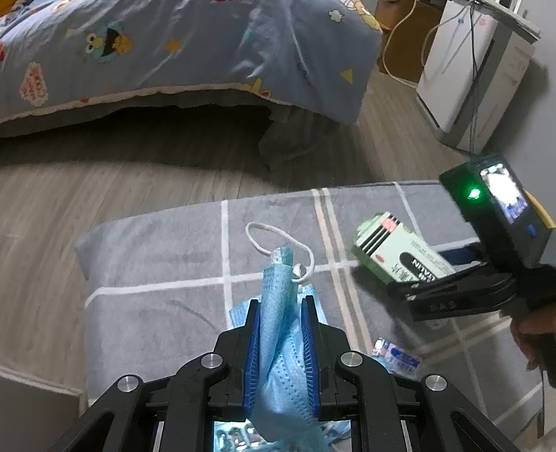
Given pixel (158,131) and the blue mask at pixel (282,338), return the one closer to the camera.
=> blue mask at pixel (282,338)
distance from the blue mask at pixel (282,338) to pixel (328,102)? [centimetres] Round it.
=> 58
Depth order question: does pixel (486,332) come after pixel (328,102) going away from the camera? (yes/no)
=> No
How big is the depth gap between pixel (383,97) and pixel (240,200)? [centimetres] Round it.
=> 76
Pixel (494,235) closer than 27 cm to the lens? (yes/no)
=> Yes
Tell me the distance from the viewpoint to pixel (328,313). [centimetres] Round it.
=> 27
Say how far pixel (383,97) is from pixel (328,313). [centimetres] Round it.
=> 115
